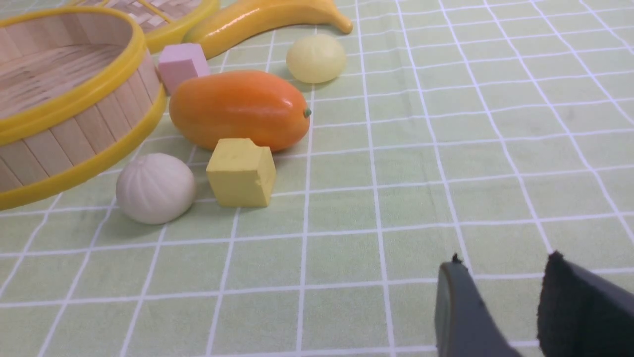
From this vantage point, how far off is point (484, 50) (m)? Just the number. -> 0.400
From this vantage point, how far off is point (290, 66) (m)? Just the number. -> 0.411
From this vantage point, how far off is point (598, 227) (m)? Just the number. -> 0.258
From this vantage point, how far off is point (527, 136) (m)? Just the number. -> 0.316
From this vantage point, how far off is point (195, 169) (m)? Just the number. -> 0.343
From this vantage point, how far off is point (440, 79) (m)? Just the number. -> 0.379
